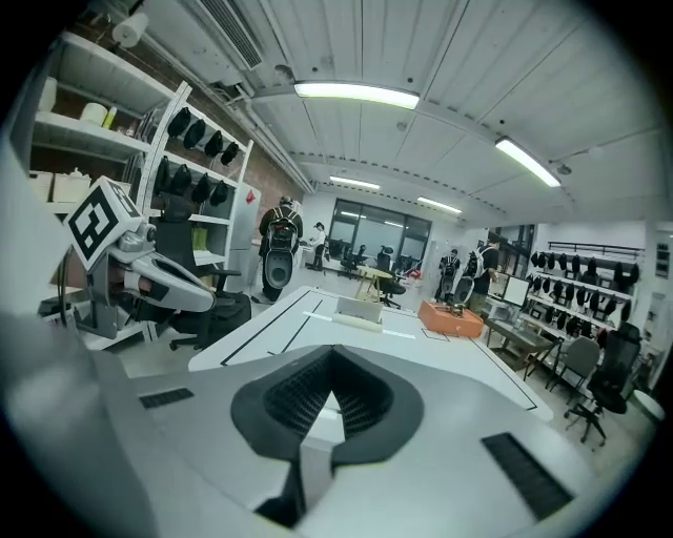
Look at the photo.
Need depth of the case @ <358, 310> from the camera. Maybe 55.1 centimetres.
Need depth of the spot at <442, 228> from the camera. Maybe 451.5 centimetres.
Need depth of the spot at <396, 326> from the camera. Maybe 53.1 centimetres.
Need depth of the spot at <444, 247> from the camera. Maybe 442.0 centimetres.
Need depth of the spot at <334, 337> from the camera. Maybe 39.4 centimetres.
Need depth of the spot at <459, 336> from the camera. Maybe 50.7 centimetres.
